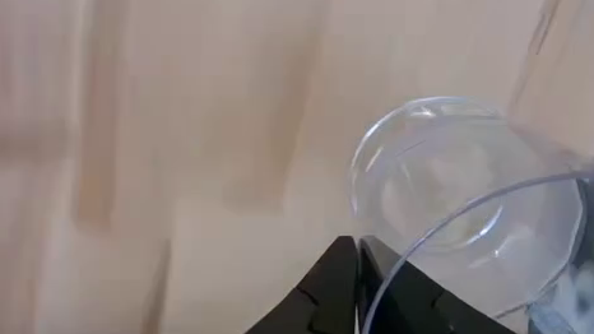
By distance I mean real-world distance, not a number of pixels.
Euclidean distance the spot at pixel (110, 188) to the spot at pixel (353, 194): 4 in
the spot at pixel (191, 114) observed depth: 7 in
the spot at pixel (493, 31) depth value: 7 in
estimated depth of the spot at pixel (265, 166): 8 in
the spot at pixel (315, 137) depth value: 7 in
